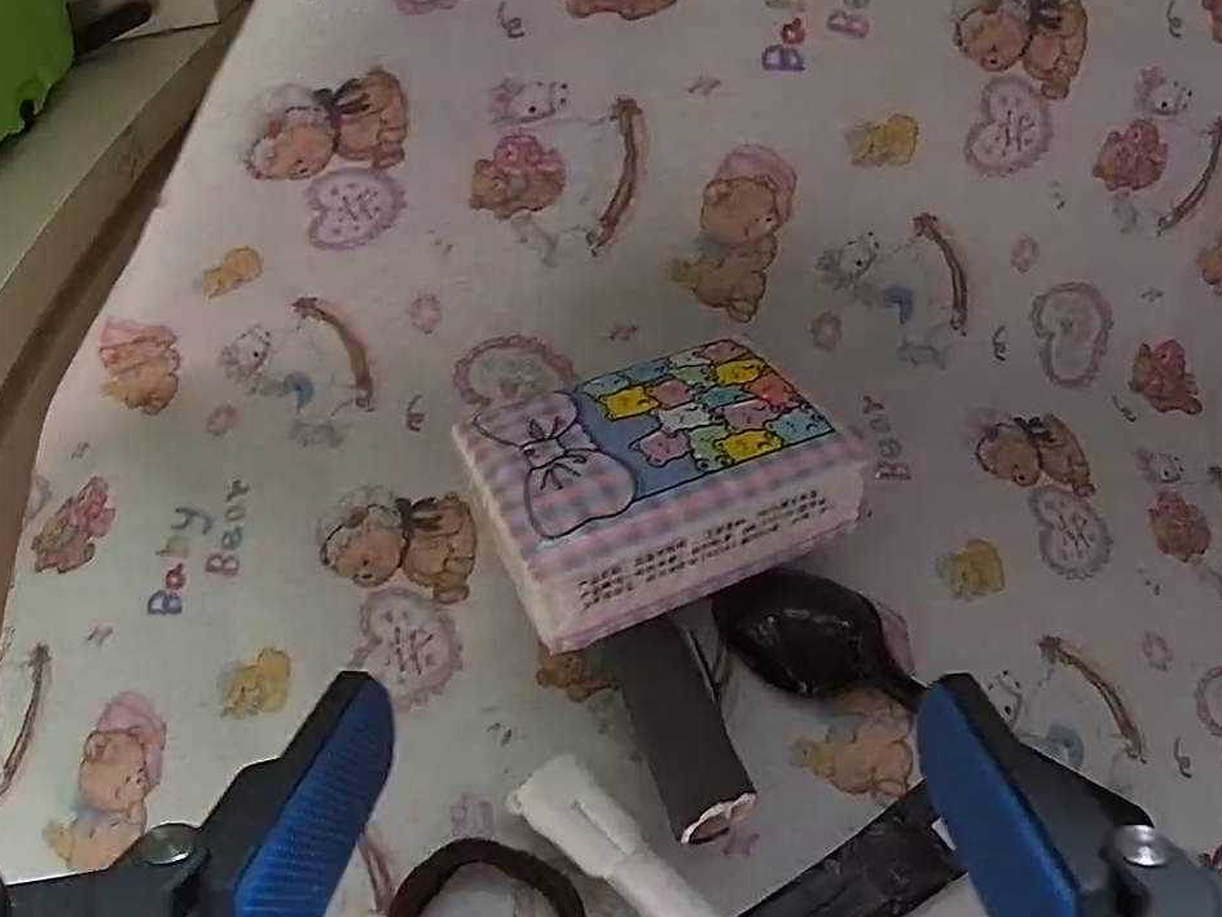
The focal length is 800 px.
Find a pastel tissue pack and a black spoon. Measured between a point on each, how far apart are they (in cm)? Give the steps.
Pastel tissue pack: pixel (659, 485), depth ≈ 15.0 cm
Black spoon: pixel (808, 633), depth ≈ 16.8 cm
Difference across the image ≈ 4.6 cm
Depth difference = 16.8 − 15.0 = 1.8 cm
Total distance = √(difference across the image² + depth difference²) = √(4.6² + 1.8²) = 4.9 cm
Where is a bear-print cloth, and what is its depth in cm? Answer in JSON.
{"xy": [918, 31], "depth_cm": 16.2}
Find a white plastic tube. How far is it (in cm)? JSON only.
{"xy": [633, 867], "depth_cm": 13.2}
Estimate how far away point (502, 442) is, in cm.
16.2
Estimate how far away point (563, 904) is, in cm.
13.1
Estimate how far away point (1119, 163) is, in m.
0.18
